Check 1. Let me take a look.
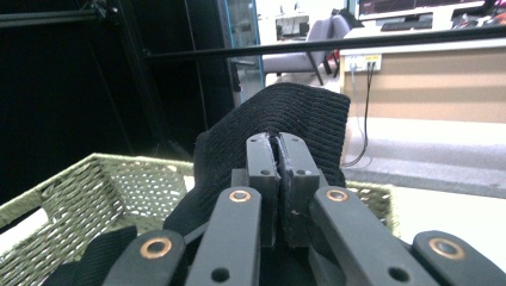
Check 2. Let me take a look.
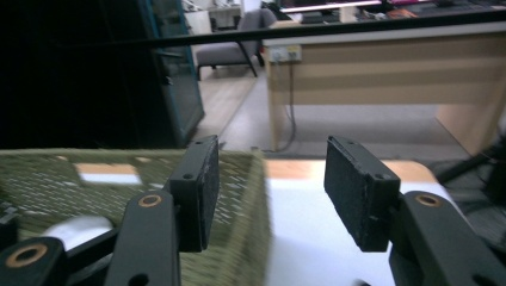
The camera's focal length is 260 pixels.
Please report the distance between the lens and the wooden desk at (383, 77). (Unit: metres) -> ~1.35 m
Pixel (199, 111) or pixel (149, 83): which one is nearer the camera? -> pixel (149, 83)
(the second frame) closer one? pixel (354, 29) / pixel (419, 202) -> pixel (419, 202)
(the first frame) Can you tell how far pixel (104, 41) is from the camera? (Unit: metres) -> ~1.27 m
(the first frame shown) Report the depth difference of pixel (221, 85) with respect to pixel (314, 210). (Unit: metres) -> ~1.41 m
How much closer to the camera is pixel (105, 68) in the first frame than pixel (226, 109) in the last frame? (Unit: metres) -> 1.17 m
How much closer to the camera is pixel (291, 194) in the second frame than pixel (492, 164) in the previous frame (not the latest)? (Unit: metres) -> 1.06 m
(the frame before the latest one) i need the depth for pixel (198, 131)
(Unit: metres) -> ~1.55 m
